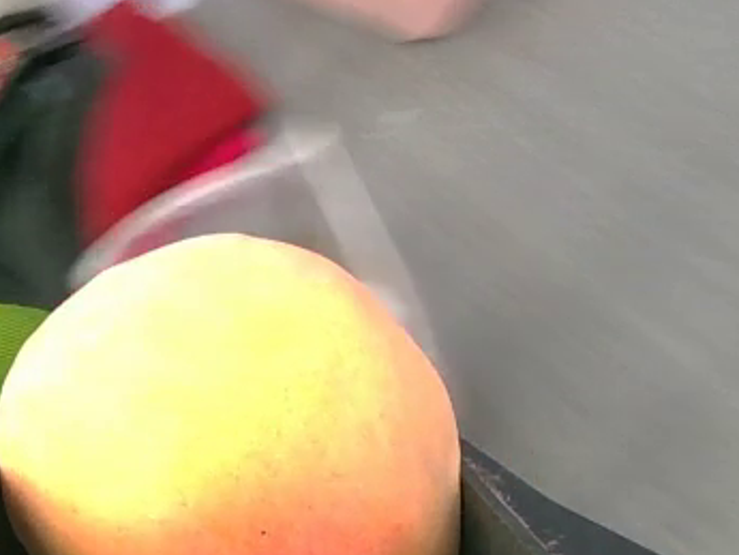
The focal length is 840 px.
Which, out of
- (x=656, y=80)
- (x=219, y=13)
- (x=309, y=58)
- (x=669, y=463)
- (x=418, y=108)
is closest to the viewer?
(x=669, y=463)

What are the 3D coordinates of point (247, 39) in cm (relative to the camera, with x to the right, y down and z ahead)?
(-10.0, -19.1, 68.7)

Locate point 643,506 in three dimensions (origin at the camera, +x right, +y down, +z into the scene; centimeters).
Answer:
(14.2, 12.0, 45.1)

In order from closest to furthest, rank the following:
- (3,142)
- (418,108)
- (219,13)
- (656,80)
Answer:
(3,142) → (656,80) → (418,108) → (219,13)

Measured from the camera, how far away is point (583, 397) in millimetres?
485

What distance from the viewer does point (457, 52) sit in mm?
616

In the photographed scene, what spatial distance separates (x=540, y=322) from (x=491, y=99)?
0.167 m

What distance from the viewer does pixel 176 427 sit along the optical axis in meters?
0.098

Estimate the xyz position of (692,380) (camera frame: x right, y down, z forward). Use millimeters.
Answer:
(172, 56, 473)

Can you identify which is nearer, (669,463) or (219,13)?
(669,463)

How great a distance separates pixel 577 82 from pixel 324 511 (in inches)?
20.44

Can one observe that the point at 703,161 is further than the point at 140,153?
No

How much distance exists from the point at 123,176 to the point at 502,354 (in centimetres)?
30.6

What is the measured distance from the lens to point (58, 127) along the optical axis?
26.4 centimetres

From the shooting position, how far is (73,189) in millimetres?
289

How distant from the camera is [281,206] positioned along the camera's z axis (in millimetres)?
606

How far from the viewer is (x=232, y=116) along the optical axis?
631 mm

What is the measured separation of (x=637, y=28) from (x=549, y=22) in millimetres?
57

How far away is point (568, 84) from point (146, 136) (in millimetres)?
301

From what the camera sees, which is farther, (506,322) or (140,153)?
(140,153)

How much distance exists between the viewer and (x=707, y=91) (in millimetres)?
545

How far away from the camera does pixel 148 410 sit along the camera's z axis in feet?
0.325
